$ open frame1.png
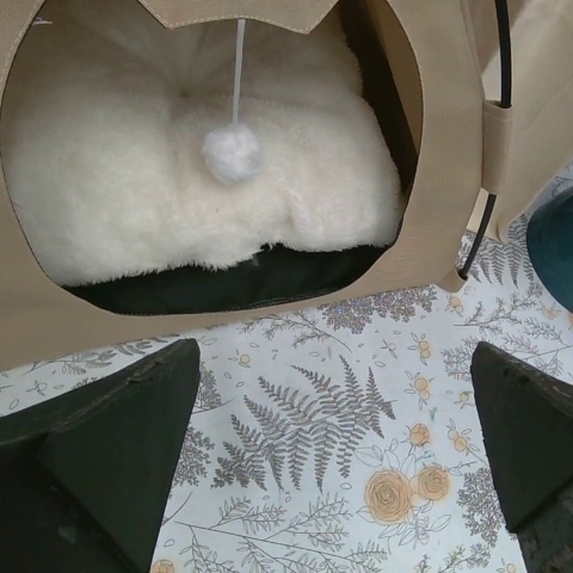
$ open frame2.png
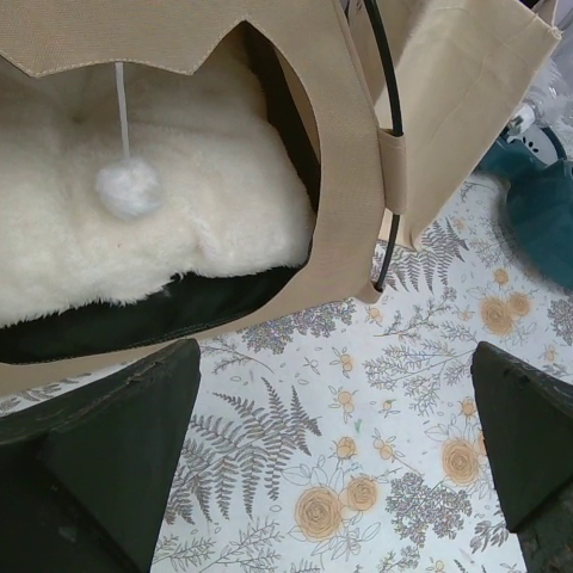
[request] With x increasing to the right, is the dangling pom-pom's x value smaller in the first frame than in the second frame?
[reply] no
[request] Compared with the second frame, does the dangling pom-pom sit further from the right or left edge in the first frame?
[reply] left
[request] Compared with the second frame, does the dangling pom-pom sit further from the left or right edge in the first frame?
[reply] left
